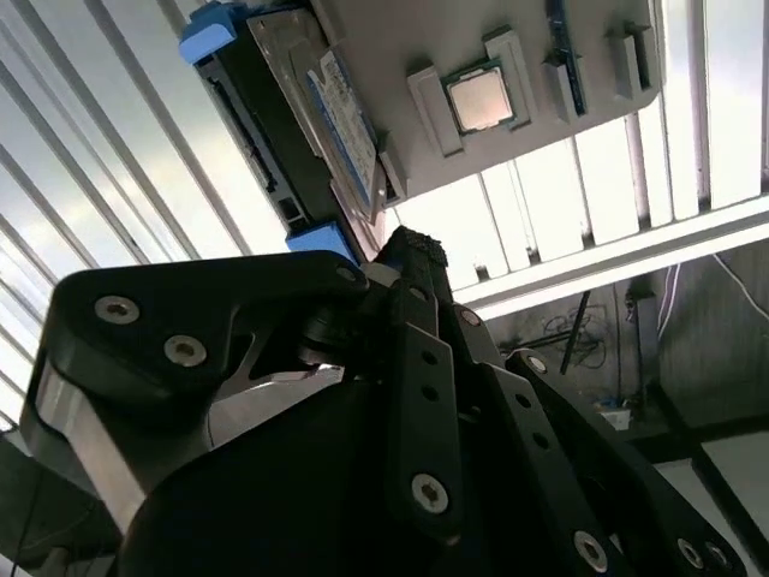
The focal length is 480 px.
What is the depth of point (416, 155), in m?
0.31
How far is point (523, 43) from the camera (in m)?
0.27
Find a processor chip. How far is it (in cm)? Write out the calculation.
Location: (478, 96)
Endpoints: (471, 72), (490, 127)
Apparent size = sqrt((490 - 471)**2 + (127 - 72)**2) = 58 px
Real size ~ 3.3 cm
Depth = focal length * real size / apparent size = 480 * 3.3 / 58 = 27.3 cm
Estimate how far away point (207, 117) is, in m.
0.31
